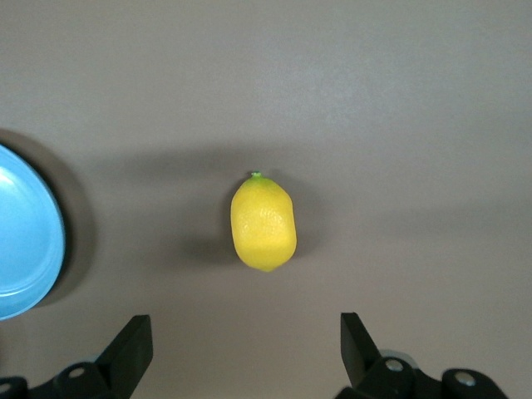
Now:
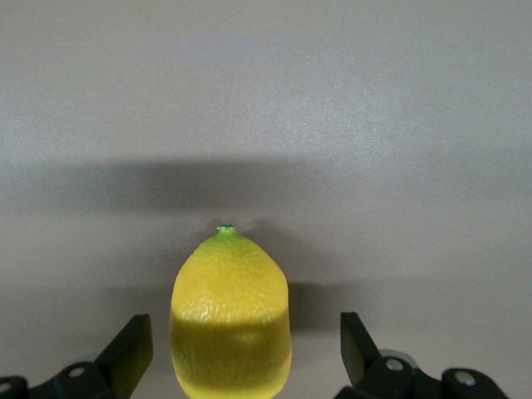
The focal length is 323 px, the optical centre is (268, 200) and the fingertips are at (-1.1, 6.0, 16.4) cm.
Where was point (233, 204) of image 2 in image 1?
[258, 161]
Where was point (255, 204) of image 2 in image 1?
[271, 160]
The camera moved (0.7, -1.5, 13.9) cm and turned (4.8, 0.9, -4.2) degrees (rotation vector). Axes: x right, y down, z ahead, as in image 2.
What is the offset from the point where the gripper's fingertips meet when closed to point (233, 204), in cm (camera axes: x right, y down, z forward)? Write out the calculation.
Match in image 1: (258, 161)
Lens distortion: small
Corrected for the turn = (258, 161) rotated by (-4.8, -0.9, 4.2) degrees = (255, 187)
Shift in x = 255 - 233 = 22 px
Pixels from centre = 255 - 268 = -13 px
Depth = (focal length × move right - pixels from centre × move ahead) / shift = (323 × 0.7 - (-13) × 13.9) / 22 = (226.1 - (-180.7)) / 22 = 406.8 / 22 = 18.5 cm
Right of the camera = (x - centre x) × depth / focal length = (233 - 268) × 18.5 / 323 = -2.0 cm
Down from the camera = (y - centre y) × depth / focal length = (204 - 200) × 18.5 / 323 = 0.2 cm
Offset = (right, down, depth) - fingertips = (-2.0, 0.2, 18.5) - (-1.1, 6.0, 16.4) = (-0.9, -5.8, 2.1) cm
Between the fingers? no
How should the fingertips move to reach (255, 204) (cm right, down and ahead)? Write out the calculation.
Match in image 1: (271, 160)
Lens distortion: small
Corrected for the turn = (271, 160) rotated by (-4.8, -0.9, 4.2) degrees = (268, 187)
Shift in y = 187 - 204 = -17 px
Pixels from centre = 187 - 200 = -13 px
Depth = (focal length × move down - pixels from centre × move ahead) / shift = (323 × (-1.5) - (-13) × 13.9) / (-17) = (-484.5 - (-180.7)) / (-17) = -303.8 / (-17) = 17.9 cm
Right of the camera = (x - centre x) × depth / focal length = (255 - 268) × 17.9 / 323 = -0.7 cm
Down from the camera = (y - centre y) × depth / focal length = (204 - 200) × 17.9 / 323 = 0.2 cm
Offset = (right, down, depth) - fingertips = (-0.7, 0.2, 17.9) - (-1.1, 6.0, 16.4) = (0.4, -5.8, 1.5) cm
Between the fingers? no
